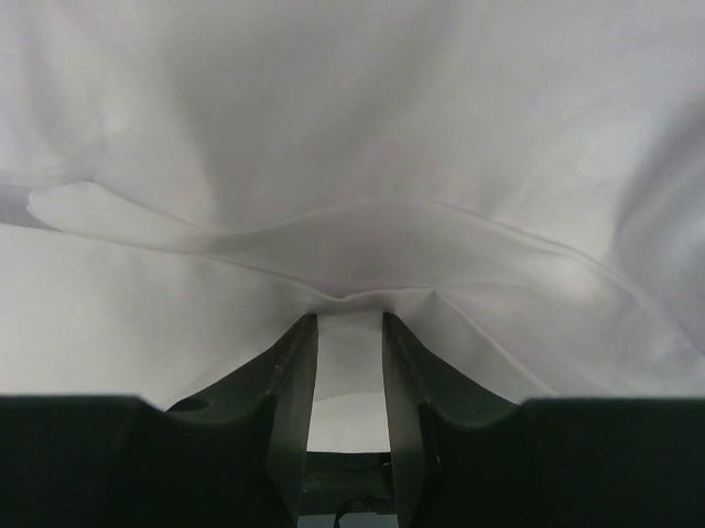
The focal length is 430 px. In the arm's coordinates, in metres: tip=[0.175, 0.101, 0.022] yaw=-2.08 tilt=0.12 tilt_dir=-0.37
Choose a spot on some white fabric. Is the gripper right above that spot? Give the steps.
White fabric: pixel (478, 169)
Spot straight below the gripper: (349, 318)
Error right in the image ≈ 0.034 m
Error up in the image ≈ 0.058 m
Image right, in the arm's axes = (cos(yaw), sin(yaw)) = (cos(-2.08), sin(-2.08)) = (-0.487, -0.873)
Image up, in the arm's axes = (-sin(yaw), cos(yaw)) = (0.873, -0.487)
Move = error right × image right + error up × image up = 0.034 × (-0.487, -0.873) + 0.058 × (0.873, -0.487) = (0.034, -0.058) m
New position = tip + move = (0.175, 0.101) + (0.034, -0.058) = (0.209, 0.043) m
Length of the move = √(0.034² + (-0.058)²) = 0.067 m
Lined up (within 0.02 m)? 0.067 ≥ 0.02, so no
